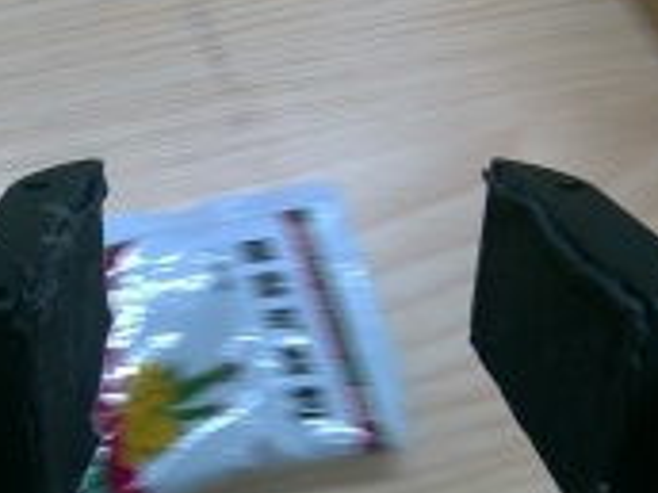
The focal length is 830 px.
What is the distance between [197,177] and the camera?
0.646ft

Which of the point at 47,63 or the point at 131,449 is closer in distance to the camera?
the point at 131,449

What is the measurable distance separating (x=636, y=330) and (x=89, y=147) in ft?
0.516

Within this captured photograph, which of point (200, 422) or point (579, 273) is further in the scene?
point (200, 422)

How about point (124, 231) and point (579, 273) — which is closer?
point (579, 273)

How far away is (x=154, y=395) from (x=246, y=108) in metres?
0.082

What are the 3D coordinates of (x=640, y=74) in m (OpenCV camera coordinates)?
(0.085, -0.048, 0.240)

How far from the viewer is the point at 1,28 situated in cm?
20.6

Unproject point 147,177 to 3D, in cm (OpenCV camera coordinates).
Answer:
(-4.3, -1.6, 19.4)

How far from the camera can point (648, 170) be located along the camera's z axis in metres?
0.224

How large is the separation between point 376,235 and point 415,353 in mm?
30

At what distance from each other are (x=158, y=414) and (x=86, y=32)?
0.107 metres

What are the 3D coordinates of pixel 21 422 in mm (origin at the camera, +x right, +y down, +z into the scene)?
(-27, 16, 70)

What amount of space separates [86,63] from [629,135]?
143 mm

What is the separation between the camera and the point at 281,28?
0.224 meters

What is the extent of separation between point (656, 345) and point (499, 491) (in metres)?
0.122

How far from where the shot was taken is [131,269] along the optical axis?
0.572 feet

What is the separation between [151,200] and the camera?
0.191 metres

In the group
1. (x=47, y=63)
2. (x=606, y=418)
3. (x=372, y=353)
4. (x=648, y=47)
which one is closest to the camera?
(x=606, y=418)

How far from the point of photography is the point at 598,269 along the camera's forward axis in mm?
69

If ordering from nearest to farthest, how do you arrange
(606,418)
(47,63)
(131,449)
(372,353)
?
(606,418) < (131,449) < (372,353) < (47,63)

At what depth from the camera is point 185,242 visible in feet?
0.588

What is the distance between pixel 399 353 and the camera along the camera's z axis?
0.186m
